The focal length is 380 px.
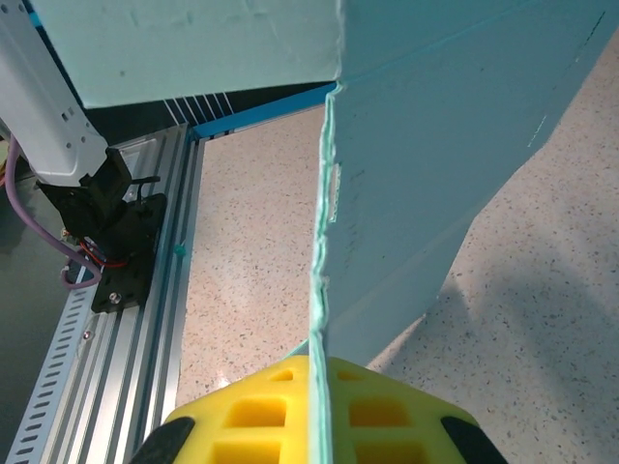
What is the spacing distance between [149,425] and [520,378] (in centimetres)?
32.8

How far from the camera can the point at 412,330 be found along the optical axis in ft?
1.14

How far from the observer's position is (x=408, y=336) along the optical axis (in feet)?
1.13

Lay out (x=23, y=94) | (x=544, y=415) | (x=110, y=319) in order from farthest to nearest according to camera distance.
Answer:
(x=110, y=319)
(x=23, y=94)
(x=544, y=415)

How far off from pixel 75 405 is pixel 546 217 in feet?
1.71

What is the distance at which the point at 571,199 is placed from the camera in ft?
1.30

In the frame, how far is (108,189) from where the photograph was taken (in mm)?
427

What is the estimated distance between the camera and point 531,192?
0.42 metres

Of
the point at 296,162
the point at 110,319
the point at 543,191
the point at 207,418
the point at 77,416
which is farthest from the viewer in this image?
the point at 296,162

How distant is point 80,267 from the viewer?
52.0cm

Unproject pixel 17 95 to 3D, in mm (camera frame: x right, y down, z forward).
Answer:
(-255, -123, 326)

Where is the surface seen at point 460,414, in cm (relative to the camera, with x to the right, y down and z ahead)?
(2.5, 3.0, 6.4)

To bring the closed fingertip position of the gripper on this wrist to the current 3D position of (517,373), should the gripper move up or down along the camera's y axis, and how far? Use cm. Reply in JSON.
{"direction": "down", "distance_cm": 7.6}

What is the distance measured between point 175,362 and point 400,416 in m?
0.37

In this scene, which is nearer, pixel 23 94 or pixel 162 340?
pixel 23 94

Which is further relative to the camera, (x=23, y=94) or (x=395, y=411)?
(x=23, y=94)

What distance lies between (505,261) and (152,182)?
0.50 m

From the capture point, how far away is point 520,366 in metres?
0.30

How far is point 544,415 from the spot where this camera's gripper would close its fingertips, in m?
0.27

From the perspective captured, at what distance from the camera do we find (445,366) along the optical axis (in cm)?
32.0

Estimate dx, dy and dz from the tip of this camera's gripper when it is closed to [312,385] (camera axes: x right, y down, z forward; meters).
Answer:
(-0.001, -0.006, -0.020)

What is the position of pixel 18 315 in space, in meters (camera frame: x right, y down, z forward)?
(-0.386, 0.105, 0.494)

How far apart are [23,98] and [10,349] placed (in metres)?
0.31

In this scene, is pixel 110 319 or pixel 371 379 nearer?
pixel 371 379

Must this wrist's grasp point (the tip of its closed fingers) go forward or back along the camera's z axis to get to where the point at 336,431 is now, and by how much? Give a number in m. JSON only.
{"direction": "back", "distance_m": 0.034}

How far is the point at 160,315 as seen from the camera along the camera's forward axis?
43.2 centimetres

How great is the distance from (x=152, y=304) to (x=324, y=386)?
0.42m
